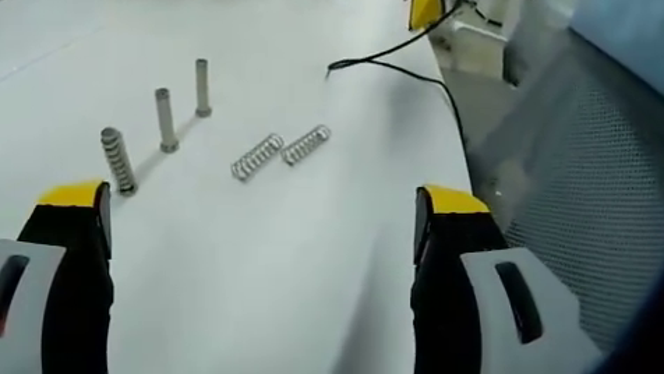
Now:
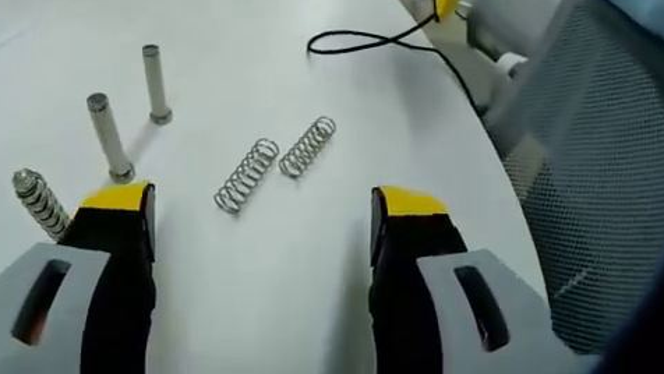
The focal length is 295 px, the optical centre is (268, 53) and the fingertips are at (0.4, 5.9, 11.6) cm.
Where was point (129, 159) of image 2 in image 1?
[176, 138]
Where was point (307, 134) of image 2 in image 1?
[308, 134]
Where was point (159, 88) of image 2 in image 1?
[204, 93]
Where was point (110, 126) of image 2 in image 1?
[168, 112]
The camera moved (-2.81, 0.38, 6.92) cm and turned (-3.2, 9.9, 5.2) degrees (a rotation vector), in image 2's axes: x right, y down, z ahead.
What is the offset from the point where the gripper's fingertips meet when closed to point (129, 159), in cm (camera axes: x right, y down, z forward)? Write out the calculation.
In image 1: (176, 138)
Lens distortion: too large to triangulate
Depth by eye ≈ 16.4 cm
Right of the camera ≈ -8.9 cm
Down from the camera ≈ 6.8 cm
Offset = (right, down, depth) - fingertips = (-8.9, 6.8, 16.4) - (0.4, 5.9, 11.6) = (-9.3, 0.9, 4.8) cm
If I closed now, would that point be between the fingertips? no
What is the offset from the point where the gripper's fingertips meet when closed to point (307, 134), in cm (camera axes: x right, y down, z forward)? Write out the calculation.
In image 1: (308, 134)
Lens distortion: small
With the camera's turn undone = (308, 134) rotated by (3.2, -9.9, -5.2) degrees = (263, 114)
Disparity in x = 263 - 307 = -44 px
Pixels from centre = 263 - 268 = -5 px
Depth = (focal length · move right - pixels from centre · move ahead) / disparity = (295 · (-2.81) - (-5) · 6.92) / (-44) = (-828.95 - (-34.6)) / (-44) = -794.35 / (-44) = 18.1 cm
Right of the camera ≈ 2.5 cm
Down from the camera ≈ 5.1 cm
Offset = (right, down, depth) - fingertips = (2.5, 5.1, 18.1) - (0.4, 5.9, 11.6) = (2.1, -0.8, 6.5) cm
If I closed now, would that point be between the fingertips? no
